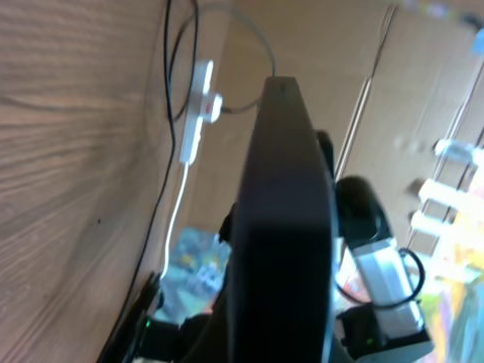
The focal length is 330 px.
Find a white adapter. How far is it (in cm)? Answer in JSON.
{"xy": [206, 102], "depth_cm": 62.1}
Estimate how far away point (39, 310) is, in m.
0.25
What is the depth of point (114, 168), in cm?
33.3
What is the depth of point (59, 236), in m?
0.25
